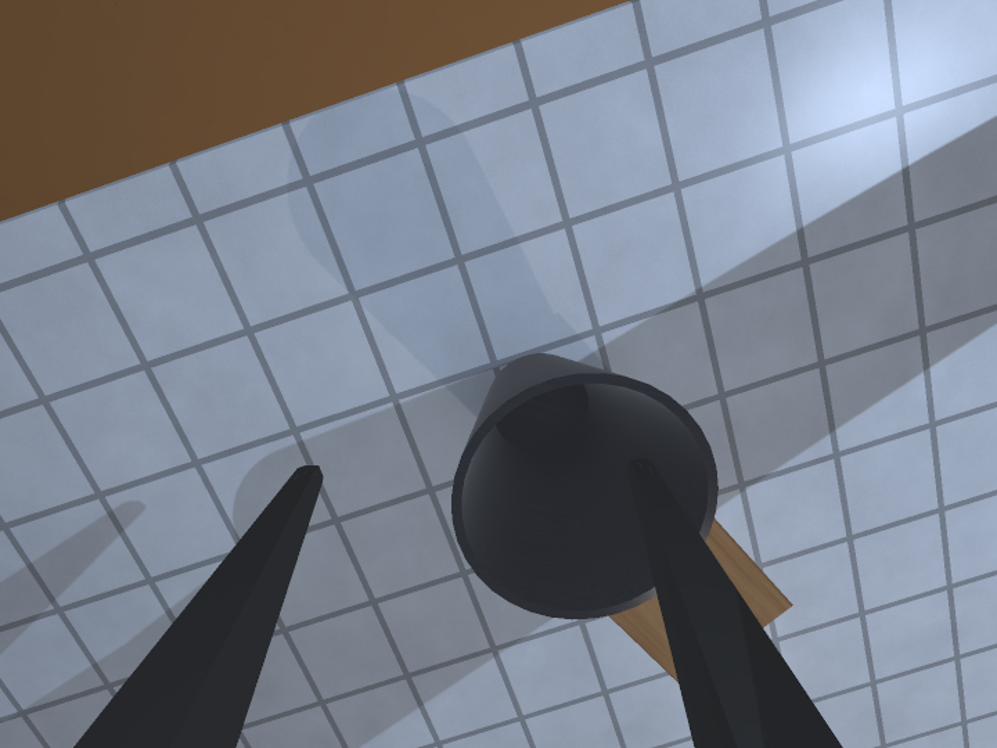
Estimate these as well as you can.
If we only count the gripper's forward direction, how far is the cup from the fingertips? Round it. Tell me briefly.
0.05 m from the fingertips.
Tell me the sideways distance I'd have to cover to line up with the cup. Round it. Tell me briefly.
0.04 m right to line up with the cup.
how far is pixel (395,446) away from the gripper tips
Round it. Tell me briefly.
Close to 0.12 m.
